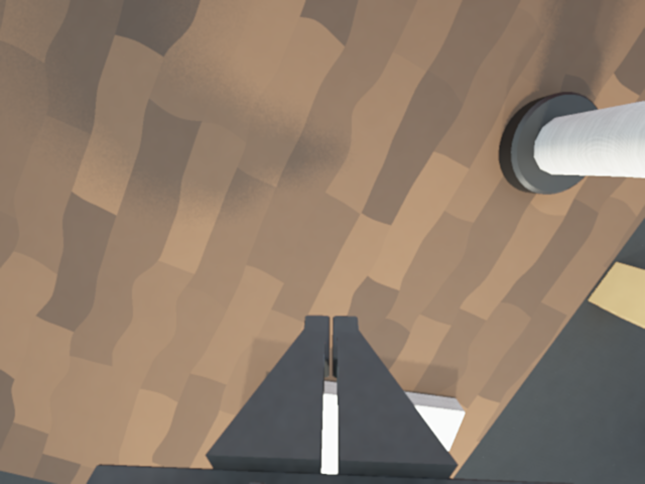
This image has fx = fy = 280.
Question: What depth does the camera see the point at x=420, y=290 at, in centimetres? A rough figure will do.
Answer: 30 centimetres

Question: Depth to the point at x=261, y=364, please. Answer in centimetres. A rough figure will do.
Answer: 31 centimetres

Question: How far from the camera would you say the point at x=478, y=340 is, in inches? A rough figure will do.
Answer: 13 inches

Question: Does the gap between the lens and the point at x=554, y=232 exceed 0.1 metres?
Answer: yes

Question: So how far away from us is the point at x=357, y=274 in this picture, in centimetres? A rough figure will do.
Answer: 29 centimetres

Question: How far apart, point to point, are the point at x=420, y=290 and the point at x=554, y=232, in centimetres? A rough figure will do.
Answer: 16 centimetres

